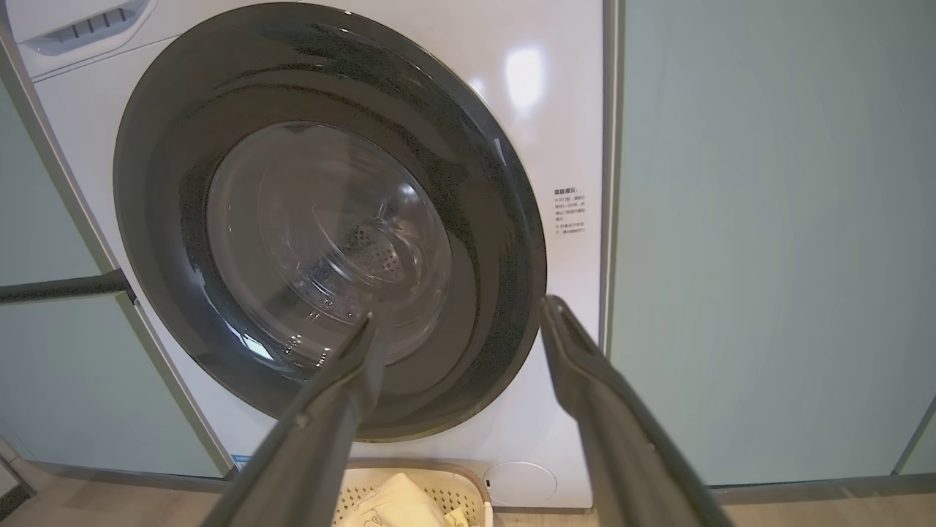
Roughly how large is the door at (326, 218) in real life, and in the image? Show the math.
Physical size ≈ 47.6 cm
Edges: (195, 26), (465, 420)
Size in pixels = √((465 - 195)² + (420 - 26)²) = 478 px
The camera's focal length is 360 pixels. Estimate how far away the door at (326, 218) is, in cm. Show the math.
Distance = focal length × physical size / size in pixels = 360 × 47.6 / 478 = 35.8 cm
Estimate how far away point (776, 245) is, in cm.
34.5
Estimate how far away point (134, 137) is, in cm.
34.3
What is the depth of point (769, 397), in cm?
42.7
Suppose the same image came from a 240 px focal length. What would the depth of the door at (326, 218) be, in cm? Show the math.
Distance = focal length × physical size / size in pixels = 240 × 47.6 / 478 = 23.9 cm
